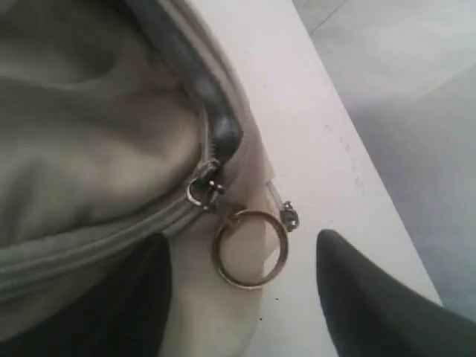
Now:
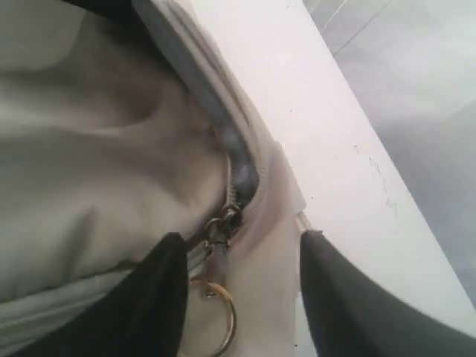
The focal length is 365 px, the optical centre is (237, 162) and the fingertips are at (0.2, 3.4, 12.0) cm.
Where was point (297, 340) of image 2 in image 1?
[262, 311]
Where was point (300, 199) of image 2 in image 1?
[270, 171]
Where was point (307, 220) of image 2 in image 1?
[275, 189]
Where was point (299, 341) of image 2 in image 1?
[265, 312]
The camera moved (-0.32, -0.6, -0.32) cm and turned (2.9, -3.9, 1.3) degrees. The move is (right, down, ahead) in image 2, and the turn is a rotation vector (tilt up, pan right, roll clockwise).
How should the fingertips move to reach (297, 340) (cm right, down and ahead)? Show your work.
In image 1: (262, 311)
Lens distortion: small
With the camera's turn undone = (262, 311) rotated by (-2.9, 3.9, -1.3) degrees = (292, 333)
Parallax in y = 333 - 340 = -7 px, too small to triangulate
Estimated depth ≈ 32.1 cm
Right of the camera ≈ 5.2 cm
Down from the camera ≈ 15.4 cm
From the fingertips = (right, down, depth) - fingertips = (5.2, 15.4, 32.1) - (0.2, 3.4, 12.0) = (5.0, 12.0, 20.1) cm
Would the fingertips close on that exact spot? no
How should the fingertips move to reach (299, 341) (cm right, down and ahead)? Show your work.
In image 1: (265, 312)
Lens distortion: small
With the camera's turn undone = (265, 312) rotated by (-2.9, 3.9, -1.3) degrees = (295, 334)
Parallax in y = 334 - 341 = -7 px, too small to triangulate
Estimated depth ≈ 32.1 cm
Right of the camera ≈ 5.4 cm
Down from the camera ≈ 15.5 cm
From the fingertips = (right, down, depth) - fingertips = (5.4, 15.5, 32.1) - (0.2, 3.4, 12.0) = (5.2, 12.1, 20.1) cm
Would the fingertips close on that exact spot? no
